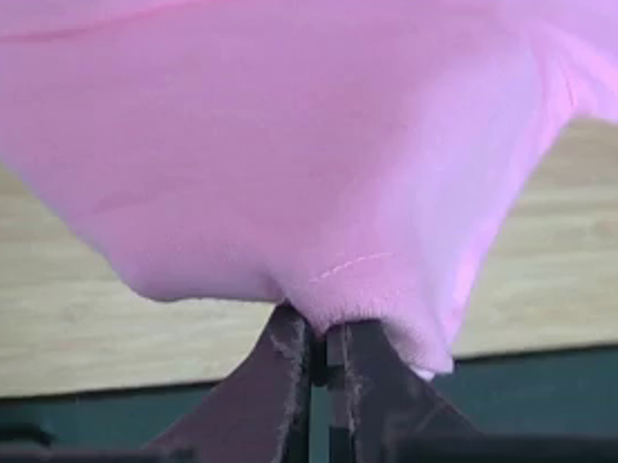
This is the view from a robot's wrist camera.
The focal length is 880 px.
Query: In this picture, how far from the camera is the spot at <12, 262>?
Result: approximately 32.3 cm
Query: checking depth order, the spot at <236, 74> or the spot at <343, 376> nearer the camera?
Result: the spot at <343, 376>
Query: If you measured straight from the spot at <236, 74> to the spot at <350, 72> with a ruler, what would you get?
Result: approximately 4.0 cm
